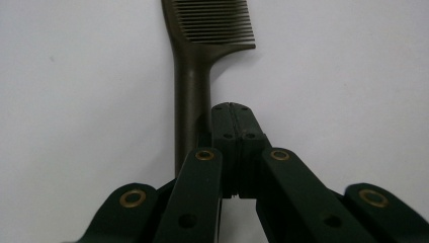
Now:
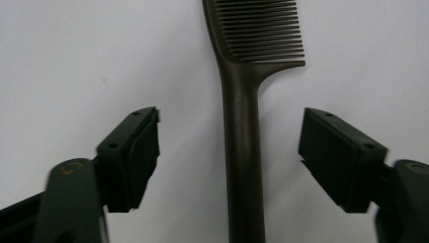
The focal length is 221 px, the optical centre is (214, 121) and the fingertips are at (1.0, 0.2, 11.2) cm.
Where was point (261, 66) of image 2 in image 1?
[213, 47]
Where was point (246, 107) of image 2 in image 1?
[197, 82]
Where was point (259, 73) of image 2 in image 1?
[211, 53]
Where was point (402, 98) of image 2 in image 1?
[344, 89]
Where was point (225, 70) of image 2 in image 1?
[178, 48]
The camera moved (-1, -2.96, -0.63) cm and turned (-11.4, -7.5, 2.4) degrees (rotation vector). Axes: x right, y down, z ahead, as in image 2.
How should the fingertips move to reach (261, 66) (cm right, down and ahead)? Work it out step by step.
Match in image 1: (213, 47)
Lens distortion: small
Without the rotation = (213, 47) rotated by (11.4, 7.5, -2.4) degrees = (239, -8)
Shift in y = -8 - 66 = -74 px
Pixels from centre = -8 - 121 = -129 px
Depth = (focal length · move down - pixels from centre · move ahead) / shift = (221 · (-2.96) - (-129) · (-0.63)) / (-74) = (-654.16 - 81.27) / (-74) = -735.43 / (-74) = 9.9 cm
Right of the camera = (x - centre x) · depth / focal length = (261 - 214) · 9.9 / 221 = 2.1 cm
Down from the camera = (y - centre y) · depth / focal length = (66 - 121) · 9.9 / 221 = -2.5 cm
From the fingertips = (right, down, depth) - fingertips = (2.1, -2.5, 9.9) - (1.0, 0.2, 11.2) = (1.1, -2.7, -1.3) cm
Between the fingers? no
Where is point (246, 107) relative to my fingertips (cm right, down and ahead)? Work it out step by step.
Match in image 1: (197, 82)
Lens distortion: small
Without the rotation = (197, 82) rotated by (11.4, 7.5, -2.4) degrees = (223, 35)
Shift in y = 35 - 107 = -72 px
Pixels from centre = 35 - 121 = -86 px
Depth = (focal length · move down - pixels from centre · move ahead) / shift = (221 · (-2.96) - (-86) · (-0.63)) / (-72) = (-654.16 - 54.18) / (-72) = -708.34 / (-72) = 9.8 cm
Right of the camera = (x - centre x) · depth / focal length = (246 - 214) · 9.8 / 221 = 1.4 cm
Down from the camera = (y - centre y) · depth / focal length = (107 - 121) · 9.8 / 221 = -0.6 cm
From the fingertips = (right, down, depth) - fingertips = (1.4, -0.6, 9.8) - (1.0, 0.2, 11.2) = (0.4, -0.8, -1.4) cm
Between the fingers? maybe
